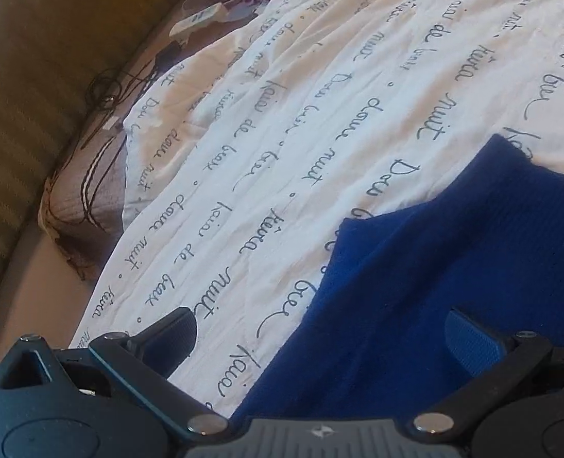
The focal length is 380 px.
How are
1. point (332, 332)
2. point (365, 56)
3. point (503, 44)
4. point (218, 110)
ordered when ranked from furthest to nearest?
point (218, 110) → point (365, 56) → point (503, 44) → point (332, 332)

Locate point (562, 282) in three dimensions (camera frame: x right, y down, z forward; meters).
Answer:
(0.127, 0.026, 0.141)

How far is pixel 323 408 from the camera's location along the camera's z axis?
0.160 m

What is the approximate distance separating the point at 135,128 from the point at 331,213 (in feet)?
1.180

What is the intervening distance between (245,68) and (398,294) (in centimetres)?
38.3

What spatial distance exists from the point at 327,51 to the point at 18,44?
996 mm

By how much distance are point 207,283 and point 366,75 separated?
0.227m

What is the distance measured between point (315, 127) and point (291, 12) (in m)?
0.263

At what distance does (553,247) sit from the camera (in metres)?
0.151

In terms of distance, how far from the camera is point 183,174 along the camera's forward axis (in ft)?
1.370

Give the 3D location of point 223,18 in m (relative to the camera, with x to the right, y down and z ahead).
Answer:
(-0.148, -0.487, 0.798)

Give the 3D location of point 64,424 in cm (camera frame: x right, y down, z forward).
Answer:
(-3.9, 3.4, 5.3)

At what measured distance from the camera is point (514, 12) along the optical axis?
0.254m

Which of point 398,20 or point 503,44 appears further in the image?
point 398,20

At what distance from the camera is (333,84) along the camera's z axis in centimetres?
34.4

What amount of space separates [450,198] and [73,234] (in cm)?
81.0

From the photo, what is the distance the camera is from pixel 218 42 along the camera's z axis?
509mm

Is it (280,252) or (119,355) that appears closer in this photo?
(119,355)

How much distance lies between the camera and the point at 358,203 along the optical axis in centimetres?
25.6

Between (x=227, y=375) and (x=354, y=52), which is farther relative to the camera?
(x=354, y=52)

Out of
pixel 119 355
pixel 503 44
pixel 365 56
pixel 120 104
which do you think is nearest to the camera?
pixel 119 355

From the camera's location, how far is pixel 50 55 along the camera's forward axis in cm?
90.8

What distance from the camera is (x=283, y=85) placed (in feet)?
1.263
